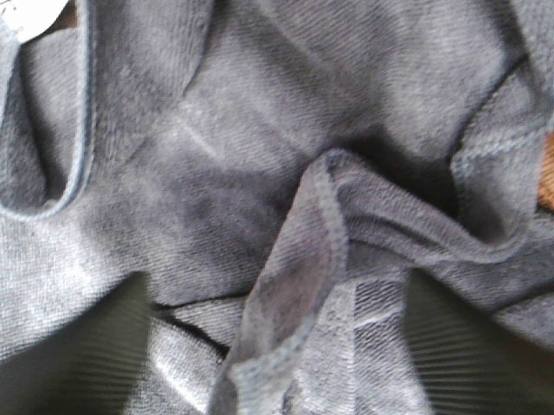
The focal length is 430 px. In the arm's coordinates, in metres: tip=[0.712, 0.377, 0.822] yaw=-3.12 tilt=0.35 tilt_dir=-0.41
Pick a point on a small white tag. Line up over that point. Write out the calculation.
Small white tag: pixel (28, 17)
Going straight down, the gripper lands at: (275, 300)
Error right in the image ≈ -0.083 m
Error up in the image ≈ 0.079 m
Image right, in the arm's axes = (cos(yaw), sin(yaw)) = (cos(-3.12), sin(-3.12)) = (-1.000, -0.022)
Image up, in the arm's axes = (-sin(yaw), cos(yaw)) = (0.022, -1.000)
Move = error right · image right + error up · image up = -0.083 · (-1.000, -0.022) + 0.079 · (0.022, -1.000) = (0.085, -0.077) m
Target = tip + move = (0.712, 0.377) + (0.085, -0.077) = (0.797, 0.300) m
Length of the move = √(0.085² + (-0.077)²) = 0.115 m
Already lined up (within 0.02 m)? 0.115 ≥ 0.02, so no
